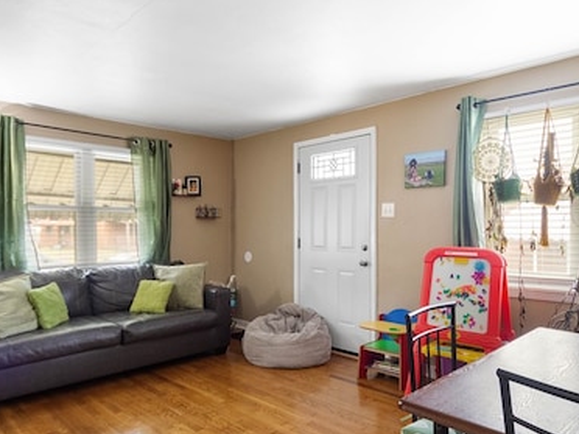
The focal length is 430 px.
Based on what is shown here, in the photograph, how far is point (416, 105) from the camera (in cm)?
362

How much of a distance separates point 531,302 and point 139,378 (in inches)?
119

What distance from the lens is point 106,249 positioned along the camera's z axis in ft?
14.3

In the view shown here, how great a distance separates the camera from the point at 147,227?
4.50m

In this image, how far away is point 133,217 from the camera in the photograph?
456 centimetres

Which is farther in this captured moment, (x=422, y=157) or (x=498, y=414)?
(x=422, y=157)

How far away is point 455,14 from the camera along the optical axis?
2.24 m

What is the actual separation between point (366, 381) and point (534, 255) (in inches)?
61.1

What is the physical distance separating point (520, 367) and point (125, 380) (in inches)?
120

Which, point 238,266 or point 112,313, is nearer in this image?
point 112,313

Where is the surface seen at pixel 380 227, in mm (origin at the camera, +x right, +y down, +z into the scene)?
(821, 100, 3867)

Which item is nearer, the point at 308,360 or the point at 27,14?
the point at 27,14

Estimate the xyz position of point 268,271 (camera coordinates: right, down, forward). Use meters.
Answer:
(-0.24, 0.62, 4.91)

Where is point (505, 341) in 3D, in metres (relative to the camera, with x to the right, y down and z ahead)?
(1.42, 0.82, 2.81)

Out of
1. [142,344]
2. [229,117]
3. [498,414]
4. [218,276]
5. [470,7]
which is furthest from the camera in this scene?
[218,276]

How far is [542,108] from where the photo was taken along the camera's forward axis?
2946 millimetres

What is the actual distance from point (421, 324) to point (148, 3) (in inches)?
101

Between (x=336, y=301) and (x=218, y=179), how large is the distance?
2109 millimetres

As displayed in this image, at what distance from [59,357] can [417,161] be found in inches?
123

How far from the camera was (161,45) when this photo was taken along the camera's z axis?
263 cm

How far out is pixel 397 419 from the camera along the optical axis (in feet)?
8.93

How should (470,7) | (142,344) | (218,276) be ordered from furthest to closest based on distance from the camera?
(218,276), (142,344), (470,7)

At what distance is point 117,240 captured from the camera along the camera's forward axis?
14.6 ft
